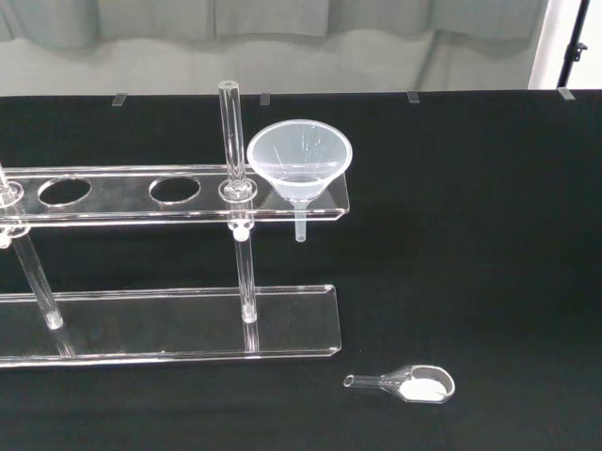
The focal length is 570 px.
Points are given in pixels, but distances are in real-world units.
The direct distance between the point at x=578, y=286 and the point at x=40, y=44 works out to 40 in.
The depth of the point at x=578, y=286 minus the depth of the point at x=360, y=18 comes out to -17 in.
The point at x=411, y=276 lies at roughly 27 in from the camera.
